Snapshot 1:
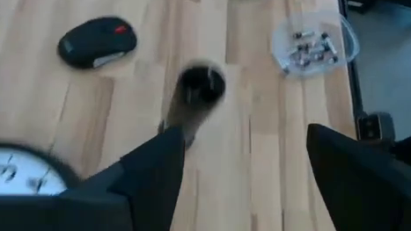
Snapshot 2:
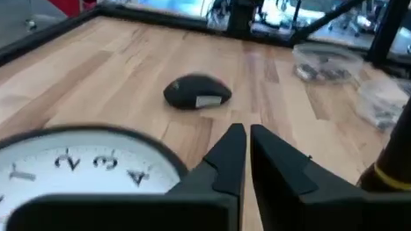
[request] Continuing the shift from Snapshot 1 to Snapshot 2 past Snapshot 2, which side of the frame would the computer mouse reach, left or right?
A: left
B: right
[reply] B: right
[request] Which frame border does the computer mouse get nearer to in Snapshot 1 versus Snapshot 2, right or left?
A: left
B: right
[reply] A: left
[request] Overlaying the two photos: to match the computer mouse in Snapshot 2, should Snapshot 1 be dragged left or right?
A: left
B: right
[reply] B: right
